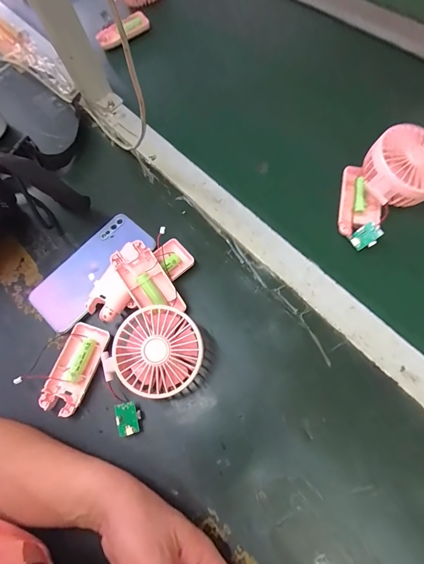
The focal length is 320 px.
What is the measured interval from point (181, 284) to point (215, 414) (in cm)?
15.0

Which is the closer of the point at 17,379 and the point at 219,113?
the point at 17,379

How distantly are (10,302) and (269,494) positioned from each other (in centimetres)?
37.4

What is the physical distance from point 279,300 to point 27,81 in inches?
24.74

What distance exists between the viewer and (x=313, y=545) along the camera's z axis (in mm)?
273

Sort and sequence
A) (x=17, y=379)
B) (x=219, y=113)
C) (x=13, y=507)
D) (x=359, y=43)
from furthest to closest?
(x=219, y=113), (x=359, y=43), (x=17, y=379), (x=13, y=507)

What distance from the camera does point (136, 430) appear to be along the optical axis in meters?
0.32

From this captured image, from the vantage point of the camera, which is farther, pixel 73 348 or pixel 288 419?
pixel 73 348

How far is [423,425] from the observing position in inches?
11.66

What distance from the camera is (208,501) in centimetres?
29.5

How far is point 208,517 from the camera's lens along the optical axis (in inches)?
11.46

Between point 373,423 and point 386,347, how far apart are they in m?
0.07

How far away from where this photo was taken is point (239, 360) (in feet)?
1.13

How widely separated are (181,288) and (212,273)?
4.2 centimetres

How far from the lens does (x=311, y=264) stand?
362 millimetres

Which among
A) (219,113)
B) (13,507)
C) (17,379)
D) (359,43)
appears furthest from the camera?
(219,113)

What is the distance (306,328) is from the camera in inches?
13.57

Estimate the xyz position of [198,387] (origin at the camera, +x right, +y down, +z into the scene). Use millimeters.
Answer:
(-15, 116, 346)

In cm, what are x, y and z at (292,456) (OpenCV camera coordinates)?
(7.6, 16.6, 30.1)

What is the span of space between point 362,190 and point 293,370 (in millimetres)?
228

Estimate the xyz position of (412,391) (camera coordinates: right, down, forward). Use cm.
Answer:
(19.4, 10.6, 30.5)

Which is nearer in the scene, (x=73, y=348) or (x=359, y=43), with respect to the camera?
(x=73, y=348)

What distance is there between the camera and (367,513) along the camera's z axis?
28.1 centimetres
